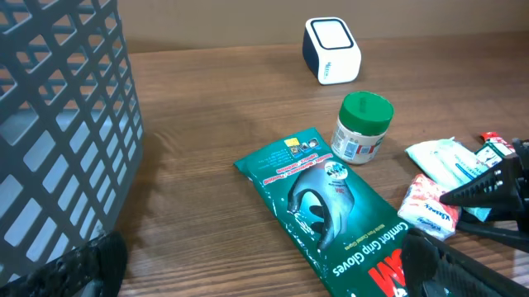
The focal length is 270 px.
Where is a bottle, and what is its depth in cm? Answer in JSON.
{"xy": [366, 110], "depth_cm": 34.4}
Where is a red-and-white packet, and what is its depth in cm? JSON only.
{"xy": [434, 217], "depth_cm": 30.0}
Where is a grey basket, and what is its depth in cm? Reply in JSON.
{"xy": [72, 130], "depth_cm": 19.8}
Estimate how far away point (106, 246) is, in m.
0.081
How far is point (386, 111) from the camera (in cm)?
34.5
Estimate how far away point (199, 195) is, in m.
0.343
